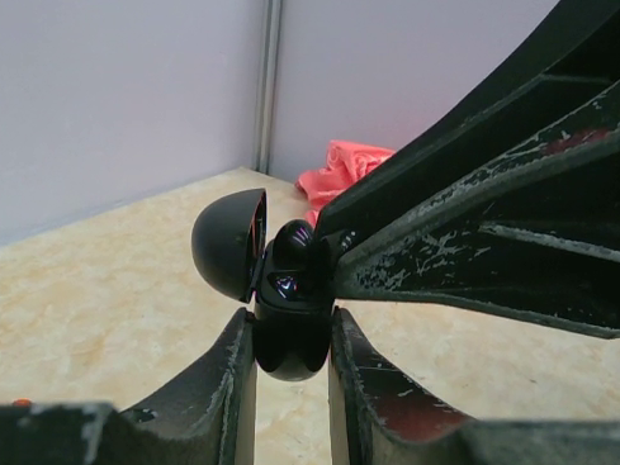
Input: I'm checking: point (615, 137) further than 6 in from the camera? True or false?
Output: False.
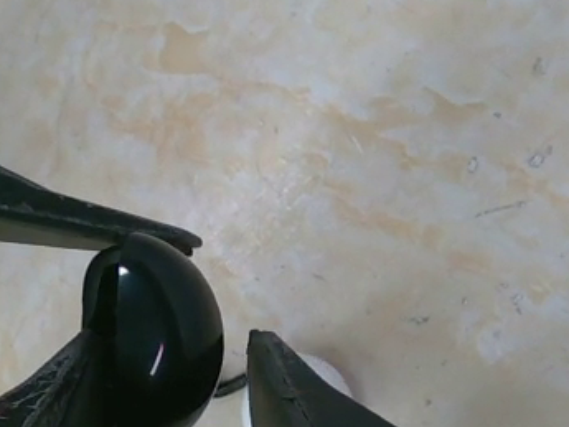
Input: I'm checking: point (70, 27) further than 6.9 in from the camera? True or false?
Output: True.
